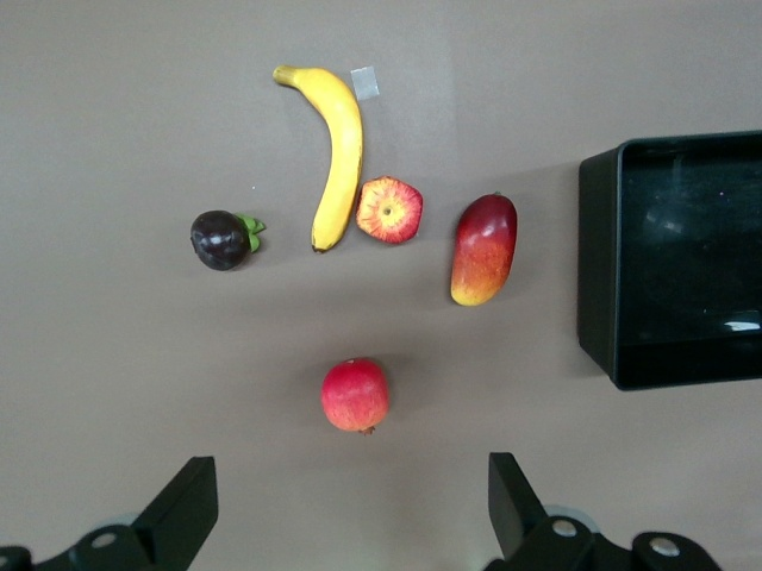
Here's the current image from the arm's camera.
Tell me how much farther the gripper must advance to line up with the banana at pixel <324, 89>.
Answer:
309 millimeters
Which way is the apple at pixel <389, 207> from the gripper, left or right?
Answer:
Right
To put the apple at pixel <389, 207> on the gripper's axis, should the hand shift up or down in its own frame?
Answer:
Up
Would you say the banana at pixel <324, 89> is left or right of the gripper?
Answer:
Left
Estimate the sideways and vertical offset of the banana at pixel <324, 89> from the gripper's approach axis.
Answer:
Left by 49 millimeters, then up by 234 millimeters
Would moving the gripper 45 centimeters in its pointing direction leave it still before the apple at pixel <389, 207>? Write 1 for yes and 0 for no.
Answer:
0
